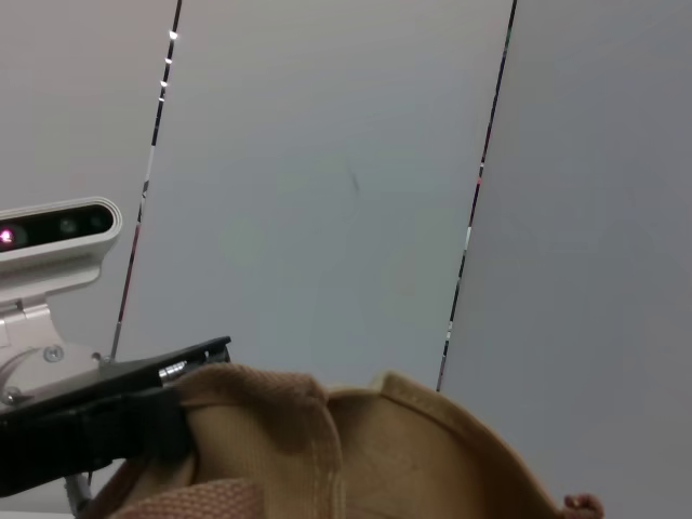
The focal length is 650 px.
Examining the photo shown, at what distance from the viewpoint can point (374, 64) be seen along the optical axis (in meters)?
0.779

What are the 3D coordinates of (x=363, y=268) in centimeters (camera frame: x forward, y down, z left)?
(79.6, 0.9, -1.3)

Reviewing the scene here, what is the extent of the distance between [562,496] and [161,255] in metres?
0.481

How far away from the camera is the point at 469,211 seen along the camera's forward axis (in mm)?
834

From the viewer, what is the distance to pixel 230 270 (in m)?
0.746

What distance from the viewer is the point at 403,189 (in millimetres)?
803

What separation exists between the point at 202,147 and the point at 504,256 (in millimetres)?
368

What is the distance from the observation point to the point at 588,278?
2.151 ft

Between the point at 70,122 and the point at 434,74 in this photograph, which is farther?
the point at 434,74

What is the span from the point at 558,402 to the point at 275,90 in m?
0.455

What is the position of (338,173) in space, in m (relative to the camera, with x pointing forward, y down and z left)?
(0.776, -0.104, 0.017)

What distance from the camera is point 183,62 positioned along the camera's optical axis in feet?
2.336

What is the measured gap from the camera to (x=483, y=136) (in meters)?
0.831

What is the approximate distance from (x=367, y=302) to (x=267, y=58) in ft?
1.005

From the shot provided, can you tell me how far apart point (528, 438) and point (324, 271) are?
292mm

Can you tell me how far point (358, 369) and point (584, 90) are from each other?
1.341 ft

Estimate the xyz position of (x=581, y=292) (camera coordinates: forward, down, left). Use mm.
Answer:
(661, 32, -229)

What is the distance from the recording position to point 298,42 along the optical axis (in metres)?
0.749

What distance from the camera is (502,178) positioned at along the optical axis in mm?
799
